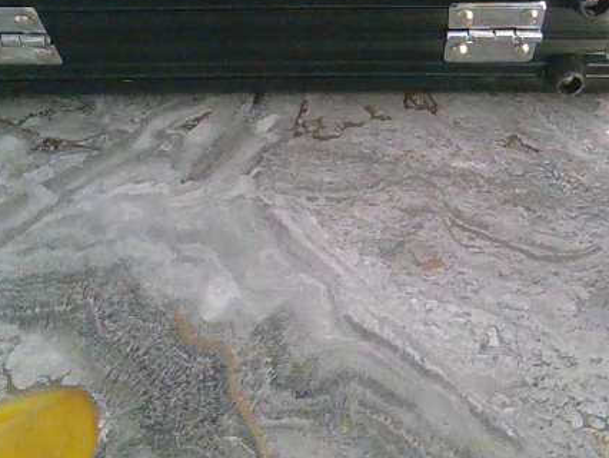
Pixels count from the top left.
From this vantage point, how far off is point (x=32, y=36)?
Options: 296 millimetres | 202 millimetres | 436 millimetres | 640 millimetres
202 millimetres
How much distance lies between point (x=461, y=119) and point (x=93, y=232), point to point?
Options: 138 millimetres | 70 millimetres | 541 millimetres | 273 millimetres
138 millimetres
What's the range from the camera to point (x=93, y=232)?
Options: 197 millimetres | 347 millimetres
197 millimetres
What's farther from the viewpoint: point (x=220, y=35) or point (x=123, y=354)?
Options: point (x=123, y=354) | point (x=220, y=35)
point (x=220, y=35)
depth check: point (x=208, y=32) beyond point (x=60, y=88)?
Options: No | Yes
No
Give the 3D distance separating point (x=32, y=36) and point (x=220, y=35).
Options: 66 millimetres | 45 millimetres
66 millimetres
